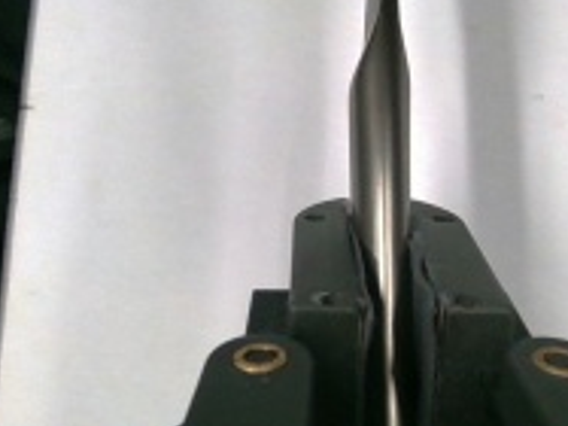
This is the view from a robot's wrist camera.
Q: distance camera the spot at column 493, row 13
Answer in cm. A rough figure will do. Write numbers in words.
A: fifteen centimetres
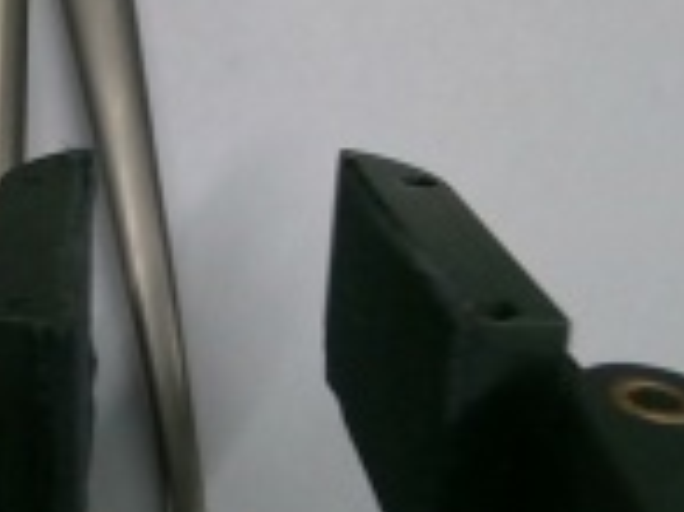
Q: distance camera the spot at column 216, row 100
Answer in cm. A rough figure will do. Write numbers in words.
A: fifteen centimetres
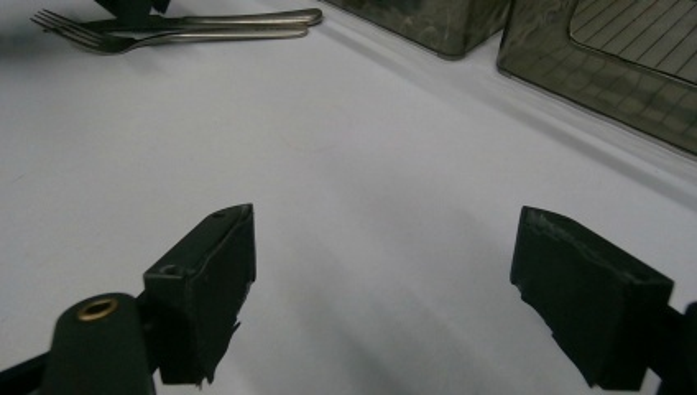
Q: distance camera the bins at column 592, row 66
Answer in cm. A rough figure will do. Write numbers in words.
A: seventeen centimetres
